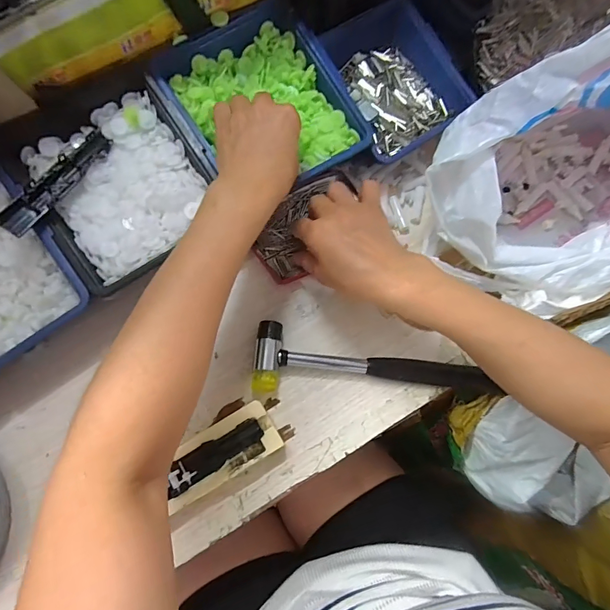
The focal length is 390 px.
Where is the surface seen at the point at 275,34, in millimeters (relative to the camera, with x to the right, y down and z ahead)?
(-29, -261, 380)

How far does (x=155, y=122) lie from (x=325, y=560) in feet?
1.52

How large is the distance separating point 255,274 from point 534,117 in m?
0.26

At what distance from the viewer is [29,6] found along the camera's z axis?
10.53 inches

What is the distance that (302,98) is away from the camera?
0.37 metres

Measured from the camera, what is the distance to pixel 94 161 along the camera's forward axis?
33.9 cm

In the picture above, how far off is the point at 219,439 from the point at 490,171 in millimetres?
319

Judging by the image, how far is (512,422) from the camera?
1.169ft

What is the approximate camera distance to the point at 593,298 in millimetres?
338

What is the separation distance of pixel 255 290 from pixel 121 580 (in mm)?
262

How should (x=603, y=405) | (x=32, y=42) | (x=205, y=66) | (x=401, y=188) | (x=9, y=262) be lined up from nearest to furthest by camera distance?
(x=603, y=405), (x=32, y=42), (x=9, y=262), (x=205, y=66), (x=401, y=188)

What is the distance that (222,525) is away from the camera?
0.32 metres

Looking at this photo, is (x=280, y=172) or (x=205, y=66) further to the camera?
(x=205, y=66)

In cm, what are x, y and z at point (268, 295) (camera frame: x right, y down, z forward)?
(-3.6, -0.8, 37.9)

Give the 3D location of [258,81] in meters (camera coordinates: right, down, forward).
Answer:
(-0.045, -0.213, 0.372)

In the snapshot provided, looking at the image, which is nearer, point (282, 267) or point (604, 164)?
point (282, 267)

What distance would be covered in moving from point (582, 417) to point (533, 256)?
0.522 ft

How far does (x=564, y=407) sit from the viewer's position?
10.78 inches

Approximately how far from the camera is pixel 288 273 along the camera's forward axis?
383mm

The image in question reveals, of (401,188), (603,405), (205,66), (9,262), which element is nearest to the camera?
(603,405)

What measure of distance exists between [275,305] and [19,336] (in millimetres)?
221

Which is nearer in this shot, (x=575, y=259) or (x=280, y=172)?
(x=280, y=172)

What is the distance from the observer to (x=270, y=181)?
28.0 centimetres
